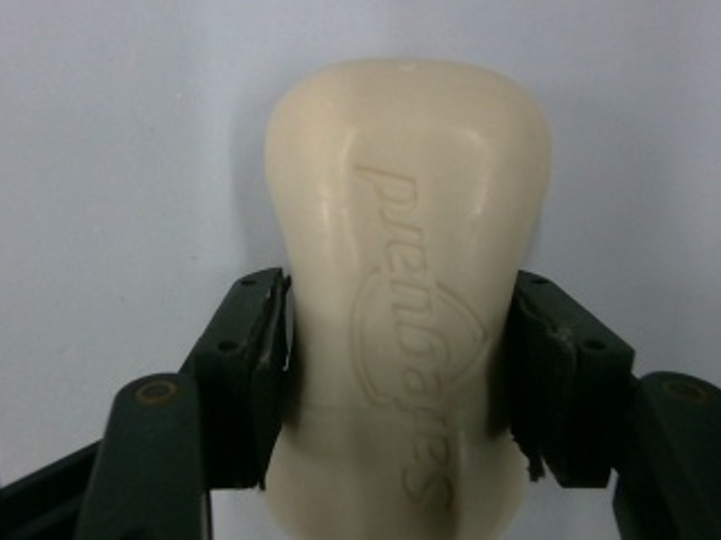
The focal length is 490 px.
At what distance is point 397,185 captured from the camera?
0.08 metres

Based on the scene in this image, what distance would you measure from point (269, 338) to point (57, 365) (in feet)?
0.22

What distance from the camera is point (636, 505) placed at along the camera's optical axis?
0.07 meters

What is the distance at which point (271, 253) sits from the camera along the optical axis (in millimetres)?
111

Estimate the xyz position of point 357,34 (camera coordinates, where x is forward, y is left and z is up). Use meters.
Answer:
(0.108, 0.001, 0.052)

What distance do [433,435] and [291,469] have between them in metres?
0.03

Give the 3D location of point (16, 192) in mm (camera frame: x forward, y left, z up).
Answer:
(108, 78, 18)

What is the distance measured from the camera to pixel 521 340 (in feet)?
0.28

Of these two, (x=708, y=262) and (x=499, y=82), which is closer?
(x=499, y=82)

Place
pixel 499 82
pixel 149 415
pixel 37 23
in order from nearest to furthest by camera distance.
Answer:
pixel 149 415 → pixel 499 82 → pixel 37 23

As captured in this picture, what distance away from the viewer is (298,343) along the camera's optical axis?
8.7 cm

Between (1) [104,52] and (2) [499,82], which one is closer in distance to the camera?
(2) [499,82]

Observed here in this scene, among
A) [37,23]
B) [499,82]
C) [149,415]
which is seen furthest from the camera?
[37,23]

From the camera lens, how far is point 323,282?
8.2 cm

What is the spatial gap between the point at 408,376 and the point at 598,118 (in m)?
0.08

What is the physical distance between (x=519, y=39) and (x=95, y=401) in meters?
0.13

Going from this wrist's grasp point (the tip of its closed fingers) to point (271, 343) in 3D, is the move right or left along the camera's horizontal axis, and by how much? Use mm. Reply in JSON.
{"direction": "left", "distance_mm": 21}

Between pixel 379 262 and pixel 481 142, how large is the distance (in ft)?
0.08

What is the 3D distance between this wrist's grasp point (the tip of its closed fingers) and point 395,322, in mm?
34

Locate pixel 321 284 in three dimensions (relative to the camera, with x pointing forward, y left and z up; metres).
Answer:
(0.082, 0.007, -0.002)

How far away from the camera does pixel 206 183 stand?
11.0 cm

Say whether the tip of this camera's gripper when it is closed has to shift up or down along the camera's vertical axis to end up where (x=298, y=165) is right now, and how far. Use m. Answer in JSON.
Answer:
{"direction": "up", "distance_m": 0.025}

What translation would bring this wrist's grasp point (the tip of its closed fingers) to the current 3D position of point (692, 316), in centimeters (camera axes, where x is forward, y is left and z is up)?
(0.3, -7.2, -0.3)

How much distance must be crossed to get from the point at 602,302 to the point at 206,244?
0.306ft

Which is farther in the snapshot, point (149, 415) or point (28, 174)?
point (28, 174)

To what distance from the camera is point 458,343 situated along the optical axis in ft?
0.26

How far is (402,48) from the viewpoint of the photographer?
10.8 centimetres
